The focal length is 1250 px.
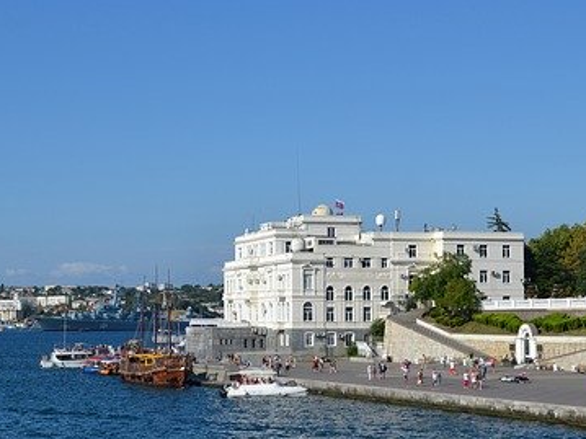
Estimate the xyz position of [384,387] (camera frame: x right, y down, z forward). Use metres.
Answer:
(5.25, 9.67, 71.78)

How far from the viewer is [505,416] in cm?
5966

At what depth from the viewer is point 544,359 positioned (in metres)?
80.5

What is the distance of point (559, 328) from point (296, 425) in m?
26.1

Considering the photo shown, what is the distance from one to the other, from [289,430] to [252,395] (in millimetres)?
18635

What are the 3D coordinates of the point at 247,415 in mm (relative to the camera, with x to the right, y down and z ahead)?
(-2474, 10640, 67305)

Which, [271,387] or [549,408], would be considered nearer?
[549,408]

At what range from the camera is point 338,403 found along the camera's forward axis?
2818 inches

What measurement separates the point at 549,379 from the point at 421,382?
23.5ft

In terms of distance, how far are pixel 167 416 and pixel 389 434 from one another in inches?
641

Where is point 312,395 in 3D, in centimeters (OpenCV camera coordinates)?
(123, 1105, 7793)

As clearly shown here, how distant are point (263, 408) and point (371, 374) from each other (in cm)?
1092

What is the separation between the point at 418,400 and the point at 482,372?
21.8 ft

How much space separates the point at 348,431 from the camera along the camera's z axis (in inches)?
2258

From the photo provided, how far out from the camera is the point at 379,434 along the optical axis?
5584 cm

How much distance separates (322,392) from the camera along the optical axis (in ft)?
255

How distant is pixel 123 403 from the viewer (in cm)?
7604

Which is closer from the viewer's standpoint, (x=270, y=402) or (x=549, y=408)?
(x=549, y=408)

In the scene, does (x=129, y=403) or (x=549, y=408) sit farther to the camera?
(x=129, y=403)

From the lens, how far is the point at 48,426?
204ft

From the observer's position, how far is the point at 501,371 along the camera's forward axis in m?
79.4
